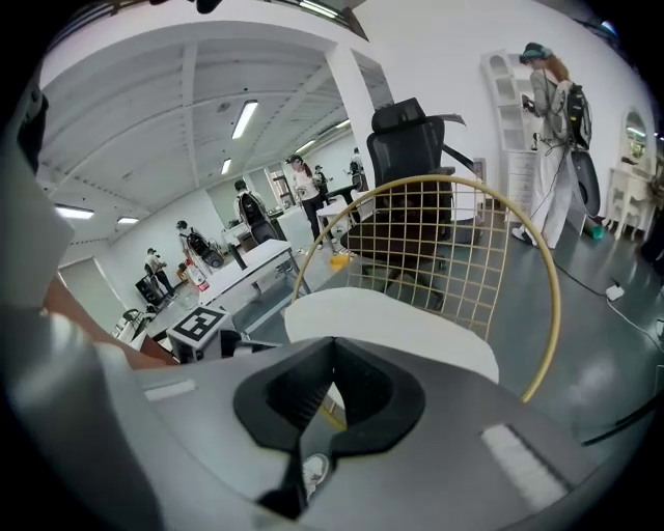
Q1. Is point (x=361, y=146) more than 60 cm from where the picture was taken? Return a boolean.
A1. True

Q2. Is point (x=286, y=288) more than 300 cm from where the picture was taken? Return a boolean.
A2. False

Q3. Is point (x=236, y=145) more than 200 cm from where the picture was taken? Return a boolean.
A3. True

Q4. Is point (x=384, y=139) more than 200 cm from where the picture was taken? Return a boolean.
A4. False

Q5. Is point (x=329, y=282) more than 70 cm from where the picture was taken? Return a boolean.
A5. True

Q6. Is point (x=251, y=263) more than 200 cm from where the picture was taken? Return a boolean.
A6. False

